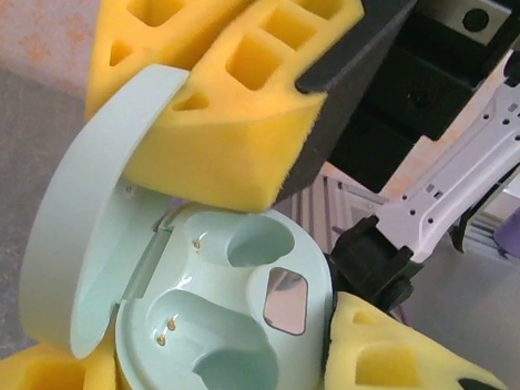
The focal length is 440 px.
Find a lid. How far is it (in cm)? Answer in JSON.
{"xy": [93, 223], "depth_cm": 5.7}
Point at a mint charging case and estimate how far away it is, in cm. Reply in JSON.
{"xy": [214, 295], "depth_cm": 8.5}
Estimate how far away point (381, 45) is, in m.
0.09
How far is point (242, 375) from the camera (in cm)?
7.8
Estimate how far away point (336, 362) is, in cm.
6.6
